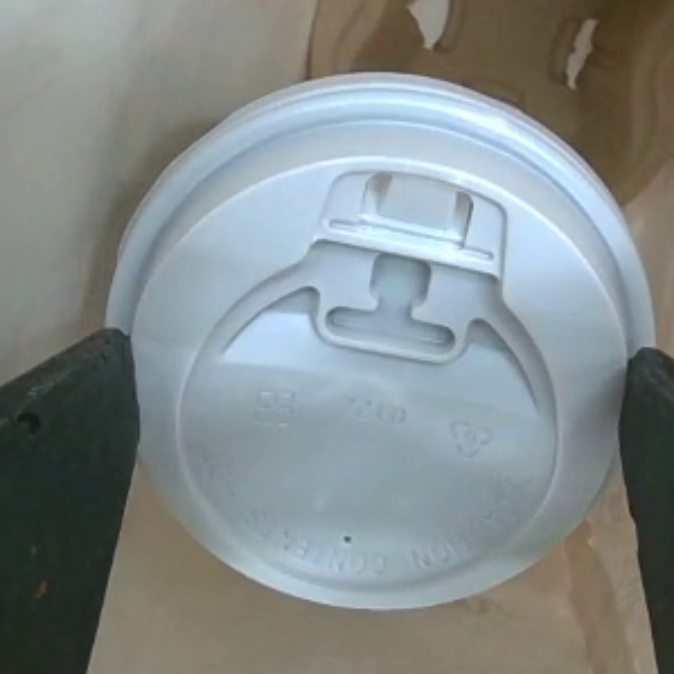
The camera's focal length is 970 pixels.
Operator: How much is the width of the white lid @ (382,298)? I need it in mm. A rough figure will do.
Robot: about 77 mm
